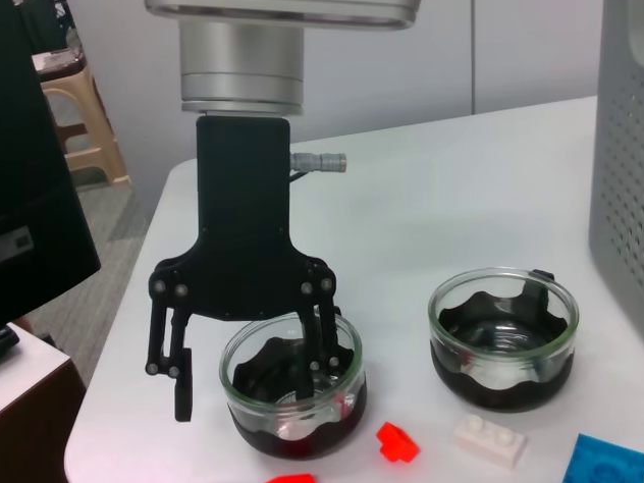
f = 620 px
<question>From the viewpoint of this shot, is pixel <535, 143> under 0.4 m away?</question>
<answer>No.</answer>
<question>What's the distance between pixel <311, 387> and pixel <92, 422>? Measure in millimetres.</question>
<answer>roughly 152 mm</answer>
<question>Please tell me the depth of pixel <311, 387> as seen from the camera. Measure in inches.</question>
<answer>That's 11.6 in.</answer>
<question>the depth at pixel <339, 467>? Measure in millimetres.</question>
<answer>About 313 mm from the camera.</answer>
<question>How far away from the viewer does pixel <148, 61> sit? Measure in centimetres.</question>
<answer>62.6 cm, roughly.</answer>
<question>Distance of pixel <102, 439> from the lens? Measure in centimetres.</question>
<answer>Roughly 35.4 cm from the viewpoint.</answer>
